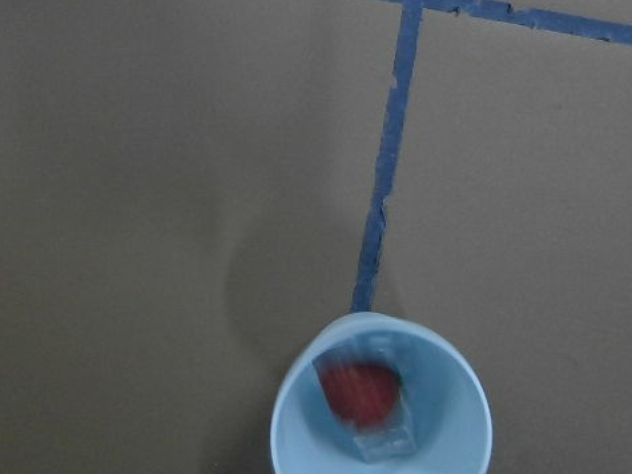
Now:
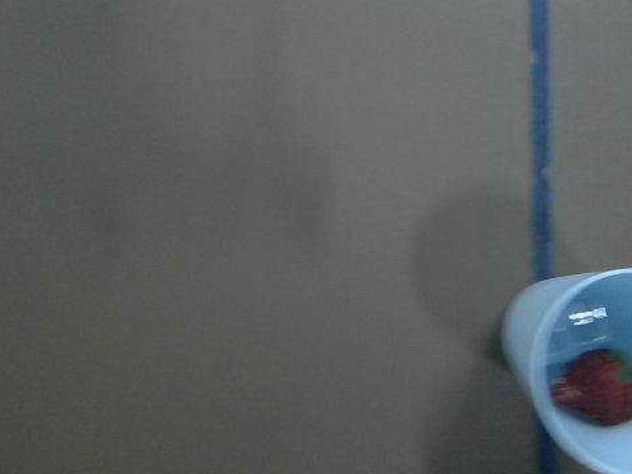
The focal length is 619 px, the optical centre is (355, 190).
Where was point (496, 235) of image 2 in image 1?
[324, 258]
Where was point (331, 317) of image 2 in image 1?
[138, 317]
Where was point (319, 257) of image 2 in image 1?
[136, 253]
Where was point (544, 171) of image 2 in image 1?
[385, 200]
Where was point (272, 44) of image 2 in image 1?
[125, 24]
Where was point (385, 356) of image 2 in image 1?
[186, 365]
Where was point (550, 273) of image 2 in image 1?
[369, 305]
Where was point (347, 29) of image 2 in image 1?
[206, 21]
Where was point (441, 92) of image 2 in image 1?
[292, 102]
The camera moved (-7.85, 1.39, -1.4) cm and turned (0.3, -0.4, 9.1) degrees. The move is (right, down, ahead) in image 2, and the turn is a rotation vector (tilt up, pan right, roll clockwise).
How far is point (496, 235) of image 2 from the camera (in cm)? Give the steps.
In image 1: (324, 258)
Lens distortion: small
Without the rotation = (324, 258) rotated by (-0.3, 0.4, -9.1) degrees = (340, 265)
Disparity in x = 340 − 496 = -156 px
Pixels from centre = 340 − 355 = -15 px
Depth = (focal length × move right − pixels from centre × move ahead) ÷ disparity = (619 × (-7.85) − (-15) × (-1.4)) ÷ (-156) = (-4859.15 − 21) ÷ (-156) = -4880.15 ÷ (-156) = 31.3 cm
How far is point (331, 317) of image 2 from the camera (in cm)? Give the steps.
In image 1: (138, 317)
Lens distortion: small
Without the rotation = (138, 317) rotated by (-0.3, 0.4, -9.1) degrees = (166, 352)
Disparity in x = 166 − 331 = -165 px
Pixels from centre = 166 − 355 = -189 px
Depth = (focal length × move right − pixels from centre × move ahead) ÷ disparity = (619 × (-7.85) − (-189) × (-1.4)) ÷ (-165) = (-4859.15 − 264.6) ÷ (-165) = -5123.75 ÷ (-165) = 31.1 cm
